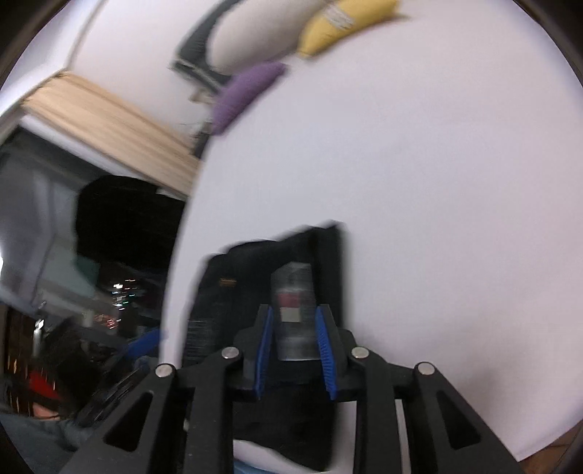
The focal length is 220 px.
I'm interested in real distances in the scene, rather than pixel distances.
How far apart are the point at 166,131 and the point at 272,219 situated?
1958 mm

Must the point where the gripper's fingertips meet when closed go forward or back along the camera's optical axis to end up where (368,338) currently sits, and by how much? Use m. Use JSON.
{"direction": "forward", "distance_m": 0.028}

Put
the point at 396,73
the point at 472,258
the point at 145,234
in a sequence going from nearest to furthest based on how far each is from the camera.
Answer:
the point at 472,258 → the point at 396,73 → the point at 145,234

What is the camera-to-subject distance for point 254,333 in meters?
0.090

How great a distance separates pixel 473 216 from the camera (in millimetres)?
133

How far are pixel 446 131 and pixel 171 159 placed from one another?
1937 mm

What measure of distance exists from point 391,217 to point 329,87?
1.247 ft

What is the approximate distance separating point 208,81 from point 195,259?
1.848 metres

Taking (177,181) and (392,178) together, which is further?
(177,181)

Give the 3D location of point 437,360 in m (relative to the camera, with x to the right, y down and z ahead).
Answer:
(0.102, 0.078, 0.115)

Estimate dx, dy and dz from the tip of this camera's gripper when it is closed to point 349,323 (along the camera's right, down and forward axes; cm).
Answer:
(4.8, 2.6, 4.4)

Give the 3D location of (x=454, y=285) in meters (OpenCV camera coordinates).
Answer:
(0.120, 0.027, 0.128)

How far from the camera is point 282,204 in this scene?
1.022 ft

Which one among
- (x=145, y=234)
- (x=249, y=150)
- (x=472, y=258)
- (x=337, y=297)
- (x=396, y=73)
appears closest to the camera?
(x=472, y=258)

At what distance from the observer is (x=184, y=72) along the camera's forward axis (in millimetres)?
1288

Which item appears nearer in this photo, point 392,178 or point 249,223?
point 392,178

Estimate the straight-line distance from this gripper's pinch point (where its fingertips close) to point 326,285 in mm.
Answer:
68

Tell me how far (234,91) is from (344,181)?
0.806m

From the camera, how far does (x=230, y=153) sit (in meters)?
0.613

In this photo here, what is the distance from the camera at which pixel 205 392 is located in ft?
0.178

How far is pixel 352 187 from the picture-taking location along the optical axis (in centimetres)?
23.5

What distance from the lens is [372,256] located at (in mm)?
187

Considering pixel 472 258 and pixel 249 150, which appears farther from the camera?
pixel 249 150

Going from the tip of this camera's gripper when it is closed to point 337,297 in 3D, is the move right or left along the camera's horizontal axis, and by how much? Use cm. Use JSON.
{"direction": "right", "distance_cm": 3.9}

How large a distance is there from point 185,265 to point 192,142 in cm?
186.9

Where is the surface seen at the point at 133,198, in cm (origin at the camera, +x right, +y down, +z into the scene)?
(-94.9, -29.6, 107.3)

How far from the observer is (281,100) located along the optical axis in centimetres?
54.5
